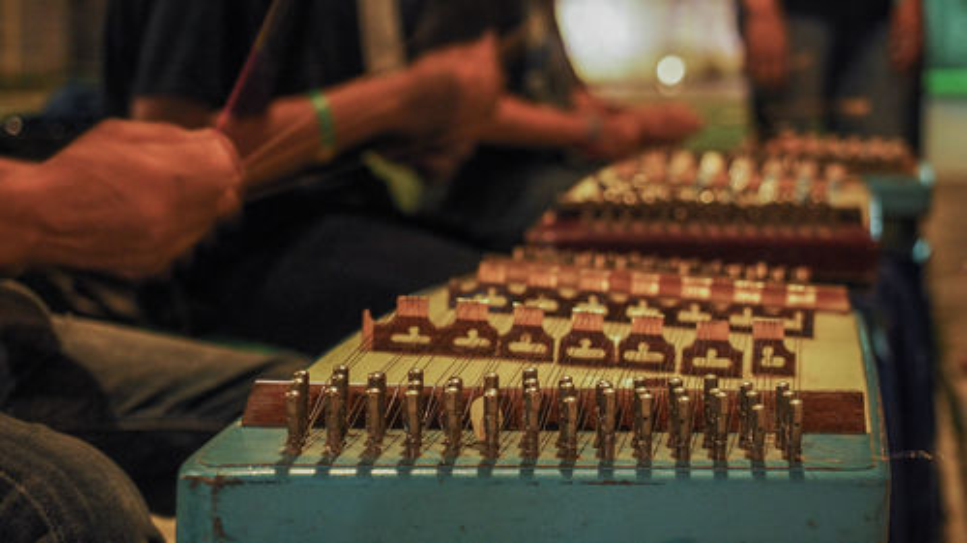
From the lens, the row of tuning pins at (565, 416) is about seventy-two centimetres away.
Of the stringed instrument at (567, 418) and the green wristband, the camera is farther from the green wristband.
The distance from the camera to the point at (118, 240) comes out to ninety-one centimetres.
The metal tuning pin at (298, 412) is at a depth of seventy-two centimetres.
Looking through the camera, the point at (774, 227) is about one hundred sixteen centimetres away.
